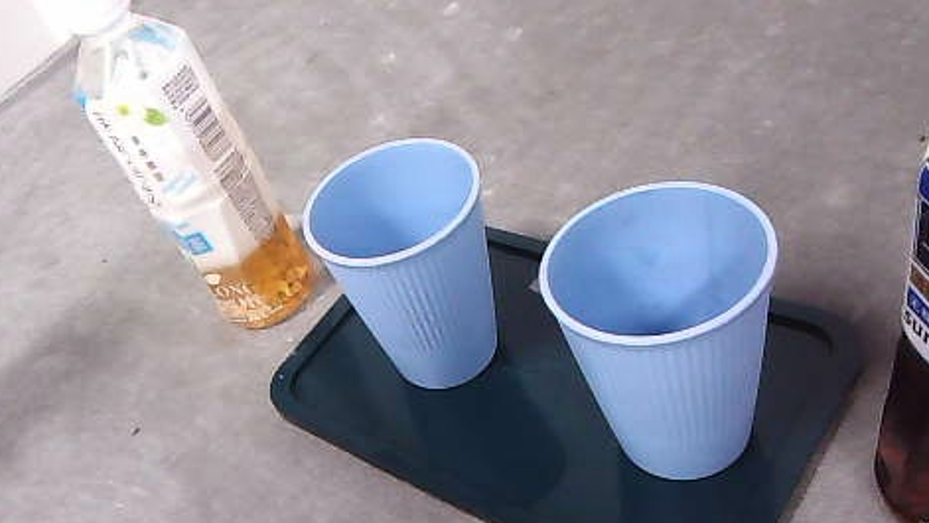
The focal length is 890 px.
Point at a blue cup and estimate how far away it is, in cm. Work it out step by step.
Location: (393, 220)
Endpoints: (384, 144), (412, 381)
Size in pixels = sqrt((412 - 384)^2 + (381 - 144)^2) = 239 px
True size ≈ 11.9 cm
Distance from the camera = focal length * true size / size in pixels = 890 * 11.9 / 239 = 44.3 cm
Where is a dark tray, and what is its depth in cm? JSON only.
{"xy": [515, 447], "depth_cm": 42.1}
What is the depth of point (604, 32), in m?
0.614
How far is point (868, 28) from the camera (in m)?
0.532
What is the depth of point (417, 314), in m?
0.406
